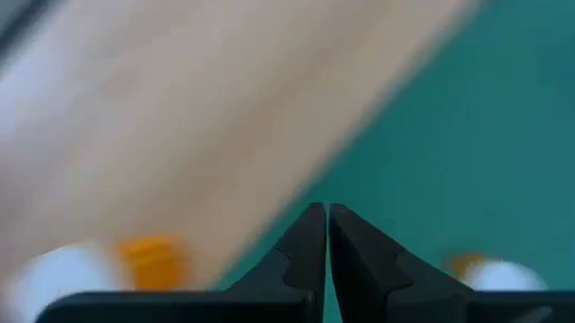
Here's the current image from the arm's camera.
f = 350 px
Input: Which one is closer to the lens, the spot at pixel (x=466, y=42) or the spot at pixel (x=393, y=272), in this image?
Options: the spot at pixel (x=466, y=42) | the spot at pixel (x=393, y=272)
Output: the spot at pixel (x=393, y=272)
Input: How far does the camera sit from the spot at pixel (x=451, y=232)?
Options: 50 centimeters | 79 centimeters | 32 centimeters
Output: 32 centimeters
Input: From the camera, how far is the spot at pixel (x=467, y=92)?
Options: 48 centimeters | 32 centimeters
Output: 32 centimeters
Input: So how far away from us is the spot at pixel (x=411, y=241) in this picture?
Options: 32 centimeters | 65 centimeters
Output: 32 centimeters
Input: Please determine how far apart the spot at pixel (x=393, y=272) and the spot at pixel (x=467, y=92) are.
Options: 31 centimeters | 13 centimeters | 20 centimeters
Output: 31 centimeters
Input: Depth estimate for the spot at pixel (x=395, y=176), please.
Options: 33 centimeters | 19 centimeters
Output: 33 centimeters
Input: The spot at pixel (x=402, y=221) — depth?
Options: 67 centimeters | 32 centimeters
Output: 32 centimeters
